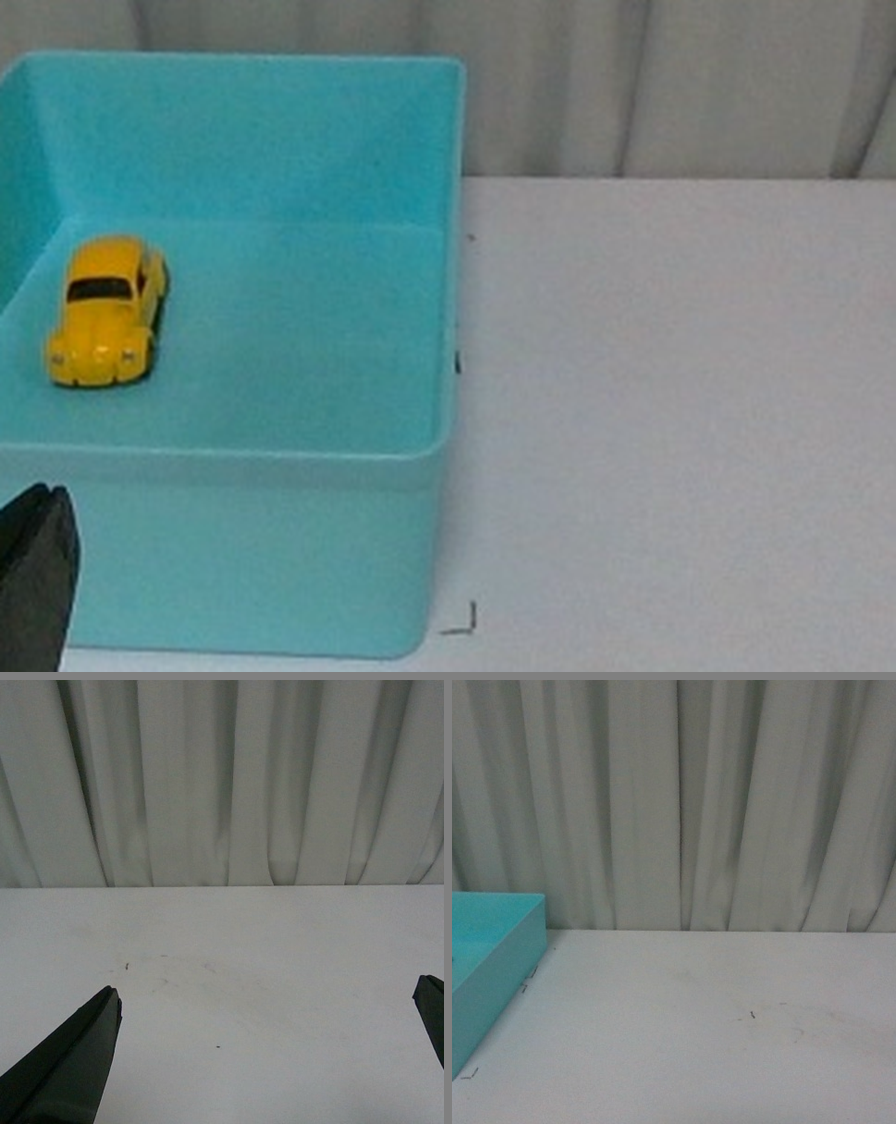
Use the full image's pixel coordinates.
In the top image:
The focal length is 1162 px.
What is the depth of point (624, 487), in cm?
47.8
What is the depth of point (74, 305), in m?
0.525
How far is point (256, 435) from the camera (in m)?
0.497
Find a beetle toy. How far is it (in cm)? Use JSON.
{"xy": [108, 311], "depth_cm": 52.2}
